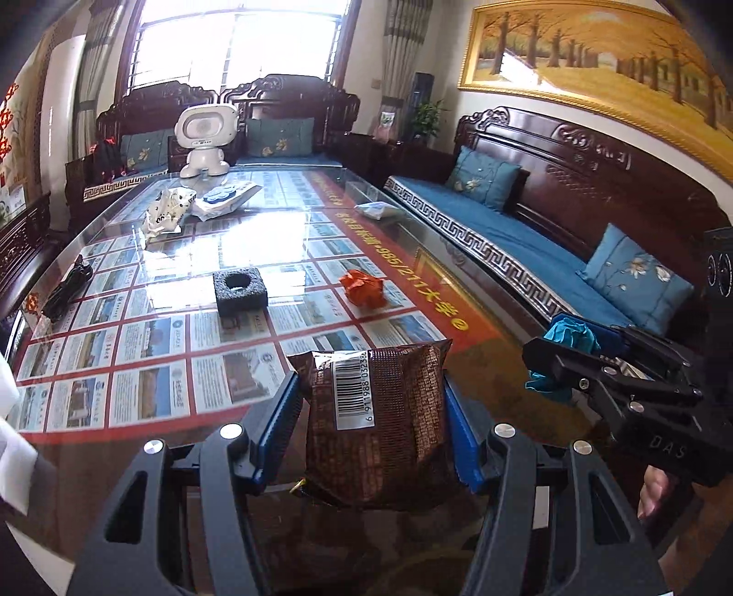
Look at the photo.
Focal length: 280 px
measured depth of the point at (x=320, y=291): 39.9 centimeters
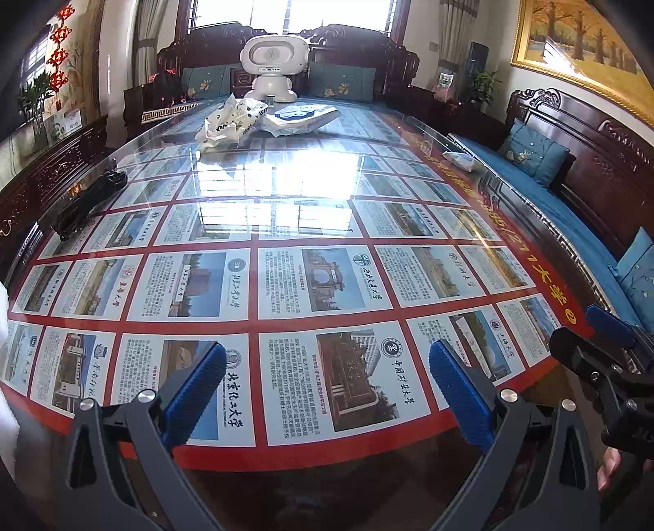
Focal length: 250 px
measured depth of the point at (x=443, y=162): 48.2 centimeters
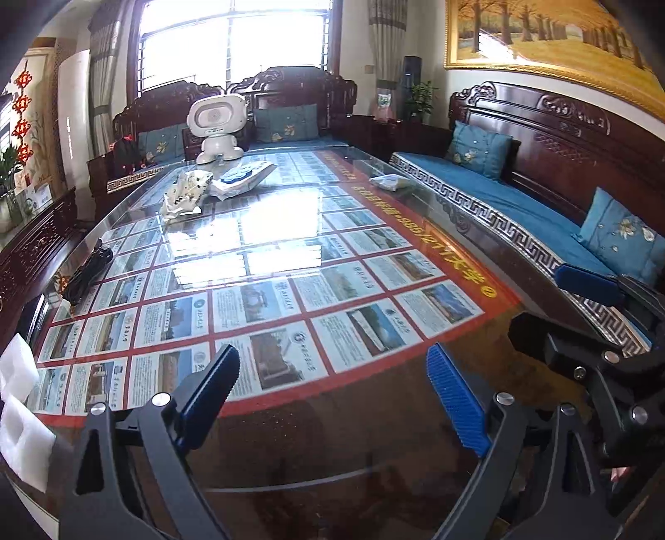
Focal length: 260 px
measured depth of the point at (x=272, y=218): 46.3 centimeters
